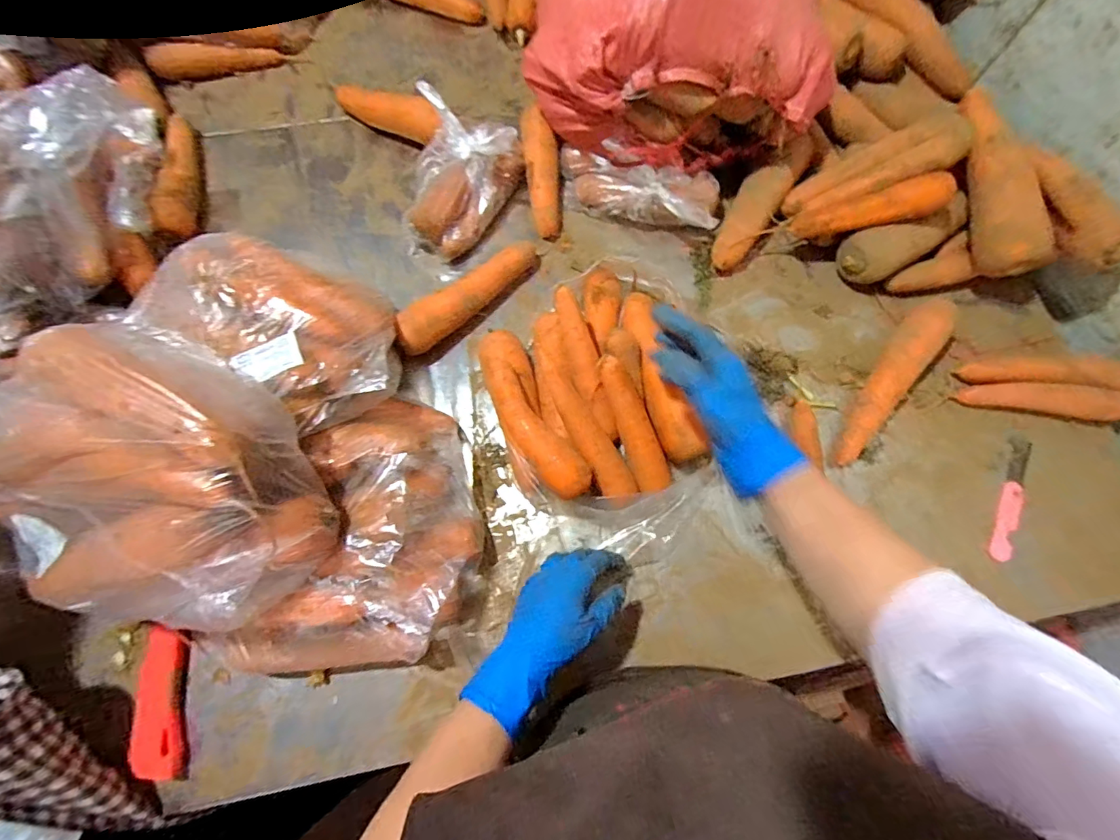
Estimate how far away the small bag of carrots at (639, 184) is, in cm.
62.7
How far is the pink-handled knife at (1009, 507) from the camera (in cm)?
54.5
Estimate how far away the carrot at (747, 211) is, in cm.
62.9
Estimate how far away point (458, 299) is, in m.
0.567
